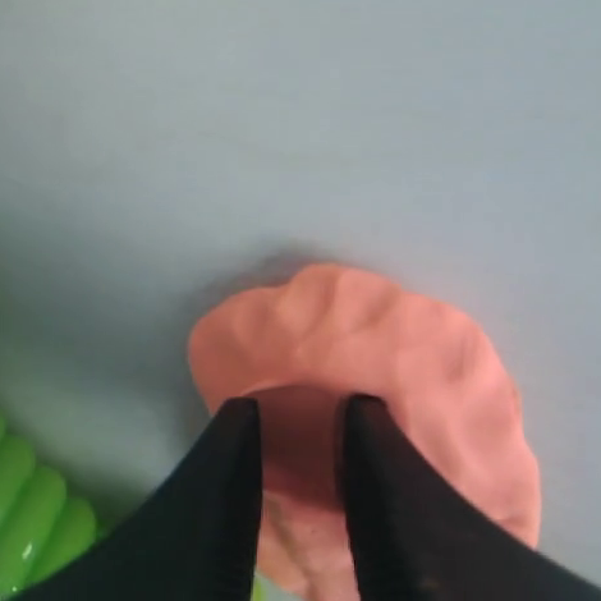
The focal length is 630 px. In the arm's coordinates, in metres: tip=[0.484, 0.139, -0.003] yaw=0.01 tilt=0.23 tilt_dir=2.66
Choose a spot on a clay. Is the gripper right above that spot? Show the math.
Clay: at (329, 335)
Going straight down, the gripper lands at: (305, 446)
Gap right in the picture ≈ 0.004 m
Gap up in the picture ≈ 0.023 m
Picture right, in the arm's axes = (cos(yaw), sin(yaw)) = (cos(0.01), sin(0.01)) = (1.000, 0.010)
Picture up, in the arm's axes = (-sin(yaw), cos(yaw)) = (-0.010, 1.000)
Move = gap right * picture right + gap up * picture up = 0.004 * (1.000, 0.010) + 0.023 * (-0.010, 1.000) = (0.004, 0.023) m
New position = tip + move = (0.484, 0.139) + (0.004, 0.023) = (0.488, 0.162) m
Distance to move = sqrt(0.004^2 + 0.023^2) = 0.023 m
Lined up (within 0.02 m)? 0.023 >= 0.02, so no
